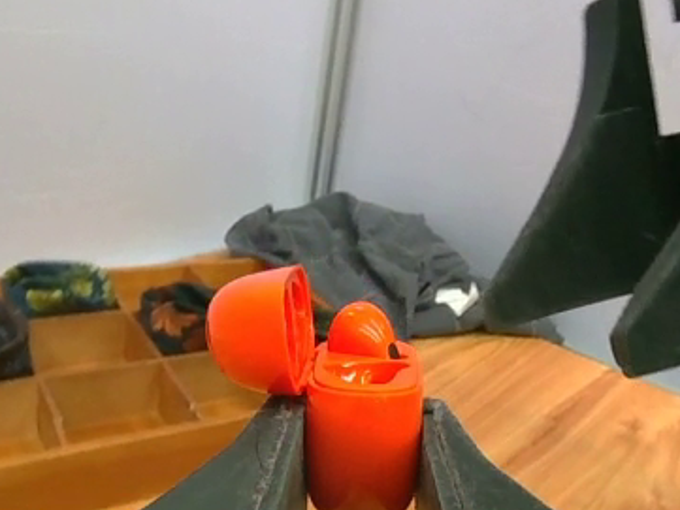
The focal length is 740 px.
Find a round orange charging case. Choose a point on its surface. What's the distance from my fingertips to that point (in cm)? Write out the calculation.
Where the fingertips would meet: at (363, 410), depth ≈ 14.9 cm
Round orange charging case: at (358, 379), depth ≈ 12.6 cm
Forward = object depth - fingertip depth = 12.6 - 14.9 = -2.3 cm
Right of the fingertips ≈ -0.1 cm
Down from the fingertips ≈ -0.8 cm
Distance = sqrt(forward^2 + right^2 + down^2) = sqrt((-2.3)^2 + (-0.1)^2 + (-0.8)^2) = 2.4 cm
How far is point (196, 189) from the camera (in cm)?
86.3
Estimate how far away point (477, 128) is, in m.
0.879
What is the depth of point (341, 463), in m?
0.124
